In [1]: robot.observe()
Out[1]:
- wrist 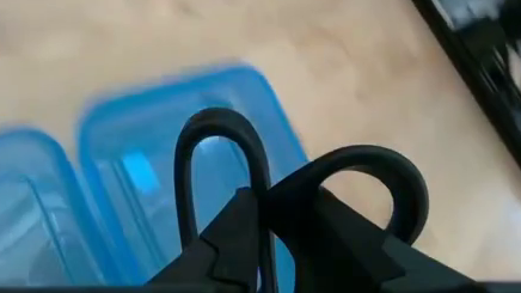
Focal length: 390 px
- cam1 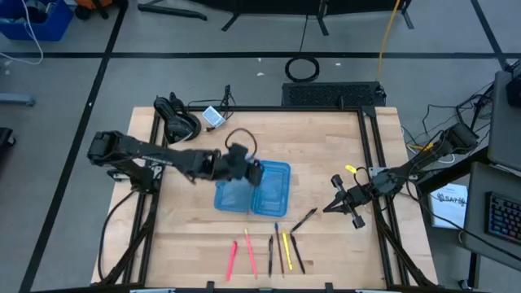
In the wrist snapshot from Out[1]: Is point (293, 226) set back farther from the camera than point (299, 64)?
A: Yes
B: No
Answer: B
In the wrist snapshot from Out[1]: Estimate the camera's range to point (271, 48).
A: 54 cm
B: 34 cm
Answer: B
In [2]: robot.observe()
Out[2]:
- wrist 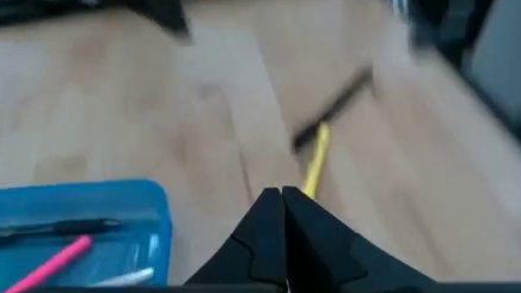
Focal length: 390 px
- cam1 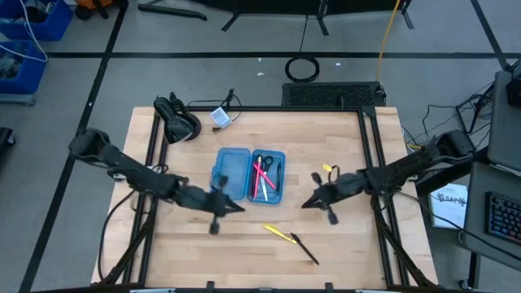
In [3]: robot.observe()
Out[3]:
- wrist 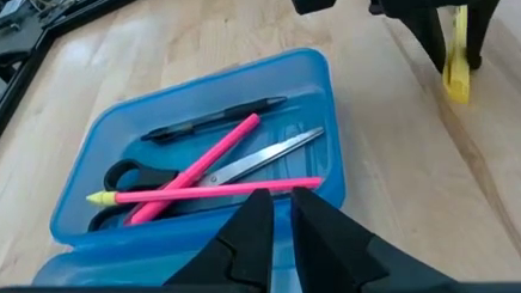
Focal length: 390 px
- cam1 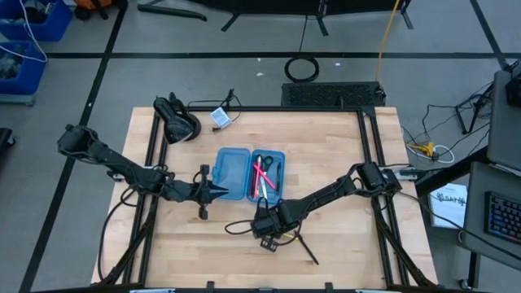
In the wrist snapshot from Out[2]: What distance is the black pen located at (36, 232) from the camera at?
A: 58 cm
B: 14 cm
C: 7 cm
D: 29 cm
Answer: D
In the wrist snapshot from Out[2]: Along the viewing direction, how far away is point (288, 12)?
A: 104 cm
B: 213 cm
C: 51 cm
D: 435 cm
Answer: C
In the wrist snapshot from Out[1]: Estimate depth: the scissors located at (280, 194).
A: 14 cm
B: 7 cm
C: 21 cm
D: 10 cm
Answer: D
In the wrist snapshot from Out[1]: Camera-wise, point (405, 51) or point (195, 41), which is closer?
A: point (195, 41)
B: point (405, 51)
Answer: A
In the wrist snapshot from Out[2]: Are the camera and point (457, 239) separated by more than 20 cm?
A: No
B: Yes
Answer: B
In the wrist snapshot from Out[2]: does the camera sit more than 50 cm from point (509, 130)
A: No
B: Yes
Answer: A
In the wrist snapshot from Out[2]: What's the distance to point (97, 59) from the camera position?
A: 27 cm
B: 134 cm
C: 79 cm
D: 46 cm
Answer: D
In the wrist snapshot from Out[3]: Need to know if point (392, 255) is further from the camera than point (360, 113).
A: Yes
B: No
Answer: B
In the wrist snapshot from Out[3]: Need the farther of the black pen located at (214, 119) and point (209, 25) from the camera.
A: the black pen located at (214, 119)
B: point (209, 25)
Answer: B
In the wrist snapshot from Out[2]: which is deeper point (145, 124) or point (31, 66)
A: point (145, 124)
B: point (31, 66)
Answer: B
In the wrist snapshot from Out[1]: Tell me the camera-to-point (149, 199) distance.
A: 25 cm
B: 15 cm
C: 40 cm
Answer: A
